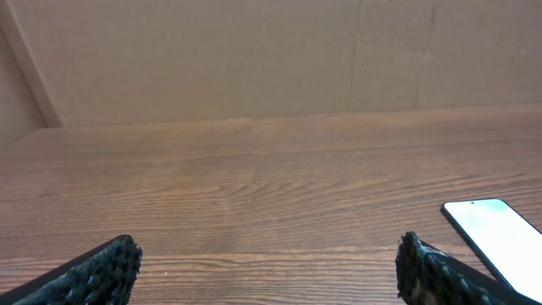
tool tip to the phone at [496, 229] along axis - 16 cm
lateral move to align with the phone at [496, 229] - right 24 cm
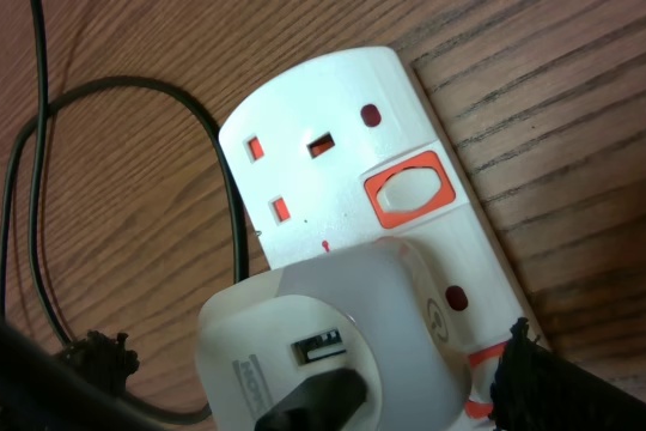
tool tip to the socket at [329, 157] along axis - 4 cm
